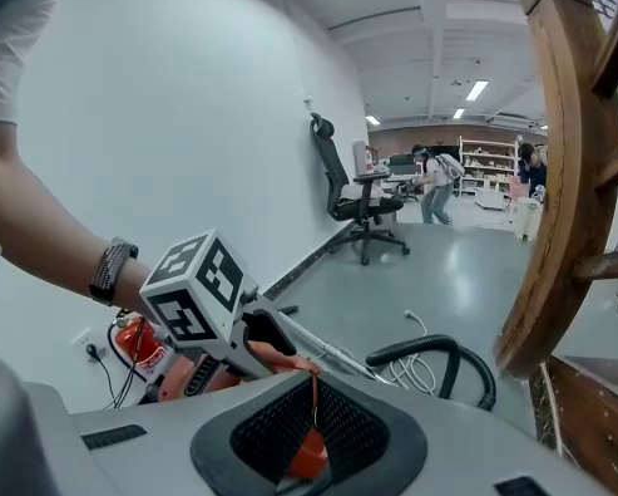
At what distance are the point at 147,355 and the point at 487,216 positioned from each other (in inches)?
191.98

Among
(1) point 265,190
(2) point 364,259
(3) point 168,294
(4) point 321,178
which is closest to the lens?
(3) point 168,294

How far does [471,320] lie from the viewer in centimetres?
68.1

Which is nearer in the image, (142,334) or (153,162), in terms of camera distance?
(142,334)

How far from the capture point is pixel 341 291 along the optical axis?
1.11 m

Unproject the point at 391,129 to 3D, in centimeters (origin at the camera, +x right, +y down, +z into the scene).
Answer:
(253.2, -378.9, 536.3)

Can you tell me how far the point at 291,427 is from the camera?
73mm

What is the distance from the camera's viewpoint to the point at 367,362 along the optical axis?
47.6 centimetres

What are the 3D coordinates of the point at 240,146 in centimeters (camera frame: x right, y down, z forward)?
(-35.1, -52.9, 91.8)

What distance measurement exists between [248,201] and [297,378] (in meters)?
1.00

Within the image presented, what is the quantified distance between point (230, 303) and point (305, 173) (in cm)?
139.9

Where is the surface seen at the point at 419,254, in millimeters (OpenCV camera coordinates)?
(890, 30, 1408)

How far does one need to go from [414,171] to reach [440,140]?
7.311 feet

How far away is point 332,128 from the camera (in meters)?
1.50

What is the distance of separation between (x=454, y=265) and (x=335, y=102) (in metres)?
1.95

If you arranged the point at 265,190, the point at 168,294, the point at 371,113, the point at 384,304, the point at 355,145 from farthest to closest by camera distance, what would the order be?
the point at 371,113 > the point at 355,145 > the point at 265,190 > the point at 384,304 > the point at 168,294

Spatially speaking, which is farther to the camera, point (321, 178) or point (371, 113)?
point (371, 113)

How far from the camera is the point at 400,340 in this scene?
2.274ft

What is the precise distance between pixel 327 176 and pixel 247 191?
2.354ft

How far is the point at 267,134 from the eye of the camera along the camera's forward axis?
107.0 cm

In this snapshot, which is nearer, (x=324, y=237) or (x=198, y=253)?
(x=198, y=253)

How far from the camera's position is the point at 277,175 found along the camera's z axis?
1.16 metres

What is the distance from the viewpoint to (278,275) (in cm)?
120.7
